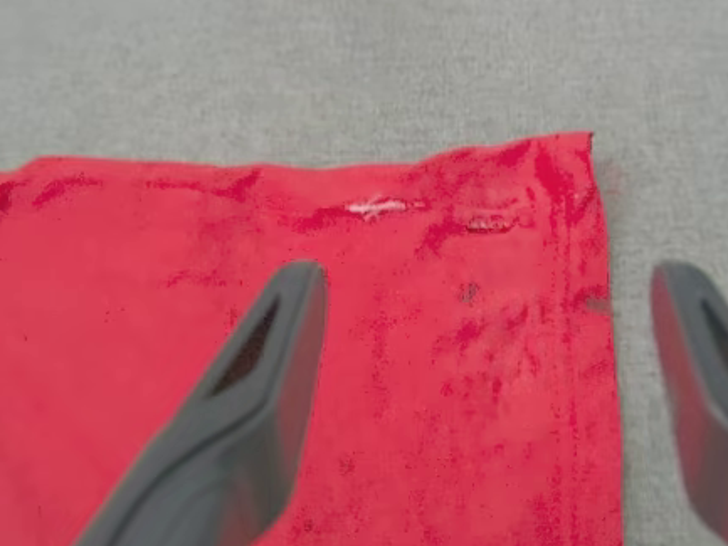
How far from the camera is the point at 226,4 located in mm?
392

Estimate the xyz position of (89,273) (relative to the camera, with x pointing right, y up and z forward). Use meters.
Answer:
(-0.091, 0.000, 0.292)

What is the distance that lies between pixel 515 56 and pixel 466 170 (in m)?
0.074

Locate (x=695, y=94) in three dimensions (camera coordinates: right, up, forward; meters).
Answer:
(0.123, 0.067, 0.294)

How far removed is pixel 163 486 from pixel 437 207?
0.207m

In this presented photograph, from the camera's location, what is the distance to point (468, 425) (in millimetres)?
232

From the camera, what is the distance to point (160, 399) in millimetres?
257

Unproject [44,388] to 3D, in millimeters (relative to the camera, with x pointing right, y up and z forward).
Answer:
(-97, -35, 269)

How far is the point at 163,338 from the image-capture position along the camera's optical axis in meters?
0.269

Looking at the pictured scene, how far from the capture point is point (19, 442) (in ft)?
0.850

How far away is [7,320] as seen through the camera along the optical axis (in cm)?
28.8

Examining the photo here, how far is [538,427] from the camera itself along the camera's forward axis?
227mm

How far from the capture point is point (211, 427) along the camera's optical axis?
0.082 m

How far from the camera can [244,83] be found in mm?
346

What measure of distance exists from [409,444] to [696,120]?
0.517 feet

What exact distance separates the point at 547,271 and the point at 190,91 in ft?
0.577
